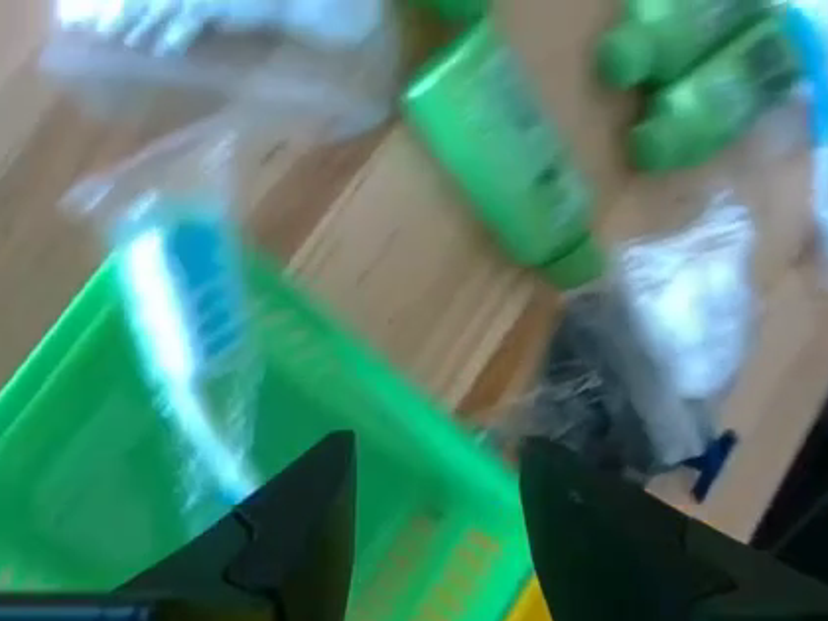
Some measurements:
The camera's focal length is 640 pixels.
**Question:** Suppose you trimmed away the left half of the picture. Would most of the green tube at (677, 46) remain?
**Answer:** Yes

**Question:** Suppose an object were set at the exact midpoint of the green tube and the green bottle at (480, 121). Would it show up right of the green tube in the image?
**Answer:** No

